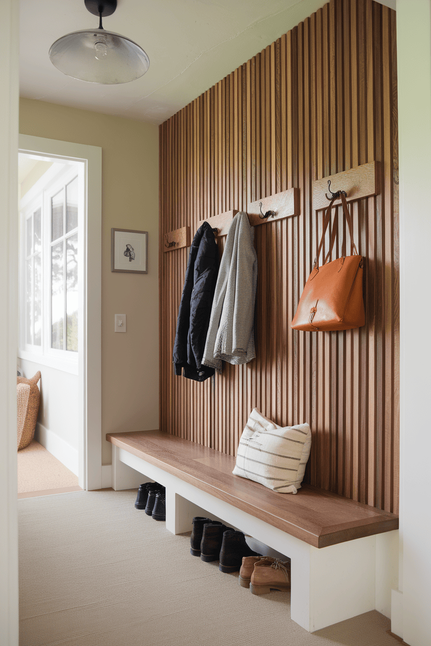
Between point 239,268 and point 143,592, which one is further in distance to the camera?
point 239,268

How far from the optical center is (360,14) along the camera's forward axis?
2.01 metres

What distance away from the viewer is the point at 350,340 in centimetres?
204

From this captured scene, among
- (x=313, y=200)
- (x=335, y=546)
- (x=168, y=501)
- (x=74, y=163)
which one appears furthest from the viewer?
(x=74, y=163)

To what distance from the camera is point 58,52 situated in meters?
2.17

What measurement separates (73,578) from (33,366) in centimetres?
335

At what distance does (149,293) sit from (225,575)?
6.65ft

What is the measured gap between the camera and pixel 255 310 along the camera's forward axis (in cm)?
262

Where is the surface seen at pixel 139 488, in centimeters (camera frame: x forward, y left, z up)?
(309, 46, -101)

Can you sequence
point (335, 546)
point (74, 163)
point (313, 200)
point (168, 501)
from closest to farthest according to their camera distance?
point (335, 546) → point (313, 200) → point (168, 501) → point (74, 163)

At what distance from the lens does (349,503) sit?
1967 millimetres

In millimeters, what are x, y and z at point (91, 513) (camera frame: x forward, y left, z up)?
(2932, 718, -1104)

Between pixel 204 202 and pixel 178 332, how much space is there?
0.83 m

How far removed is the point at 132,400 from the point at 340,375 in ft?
6.06

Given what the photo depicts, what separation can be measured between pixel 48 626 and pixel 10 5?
187 cm

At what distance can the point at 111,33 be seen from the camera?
2.07 m

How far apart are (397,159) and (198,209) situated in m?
1.55

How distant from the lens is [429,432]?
1.64m

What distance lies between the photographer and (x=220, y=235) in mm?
2900

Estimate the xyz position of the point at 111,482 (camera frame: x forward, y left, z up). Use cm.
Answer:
(345, 71, -108)

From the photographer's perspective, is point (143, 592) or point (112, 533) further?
point (112, 533)

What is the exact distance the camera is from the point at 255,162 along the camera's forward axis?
2668mm

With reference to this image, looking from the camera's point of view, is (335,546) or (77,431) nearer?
(335,546)
